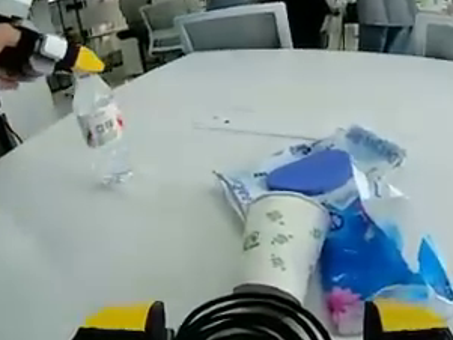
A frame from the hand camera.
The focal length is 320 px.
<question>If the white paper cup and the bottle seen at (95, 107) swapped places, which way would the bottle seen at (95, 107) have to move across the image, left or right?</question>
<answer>right</answer>
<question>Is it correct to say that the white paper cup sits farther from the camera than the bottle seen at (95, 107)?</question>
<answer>no</answer>
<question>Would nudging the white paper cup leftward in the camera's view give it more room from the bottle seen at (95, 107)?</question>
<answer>no</answer>
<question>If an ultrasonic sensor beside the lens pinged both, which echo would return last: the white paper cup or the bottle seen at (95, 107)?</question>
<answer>the bottle</answer>
